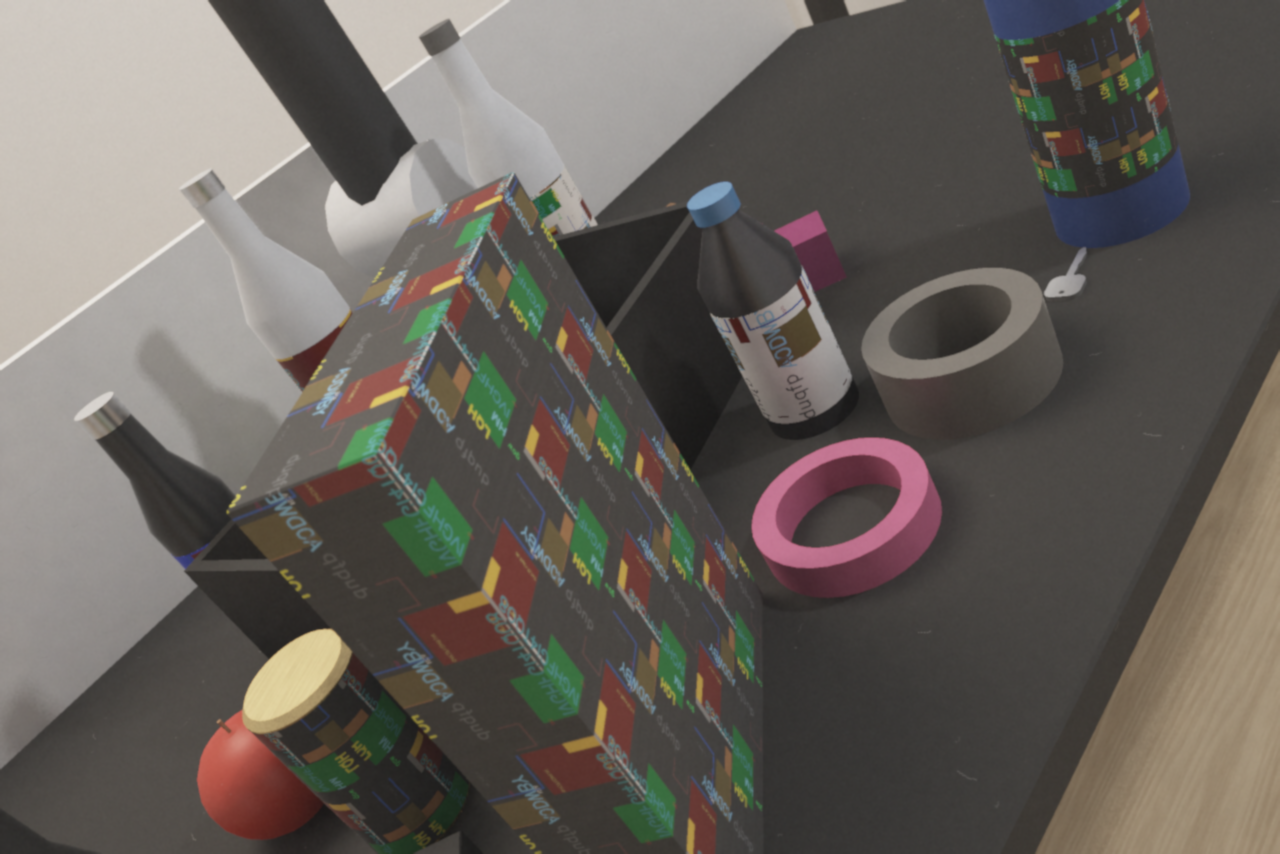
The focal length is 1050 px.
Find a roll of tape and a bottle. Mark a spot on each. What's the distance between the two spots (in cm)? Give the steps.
Roll of tape: pixel (975, 374), depth ~ 60.2 cm
Bottle: pixel (770, 319), depth ~ 65.4 cm
Gap across the image ~ 11.7 cm
Depth gap = 65.4 - 60.2 = 5.2 cm
Straight-line distance = sqrt(gap across the image**2 + depth gap**2) = sqrt(11.7**2 + 5.2**2) = 12.8 cm
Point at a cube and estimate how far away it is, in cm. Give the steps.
Location: (814, 250)
Edges: (796, 220), (826, 286)
Size in pixels = sqrt((826 - 796)**2 + (286 - 220)**2) = 72 px
Actual size ~ 6.0 cm
Depth = focal length * actual size / size in pixels = 1050 * 6.0 / 72 = 87.5 cm
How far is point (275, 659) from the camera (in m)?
0.56
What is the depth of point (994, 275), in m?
0.66
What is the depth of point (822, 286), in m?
0.85
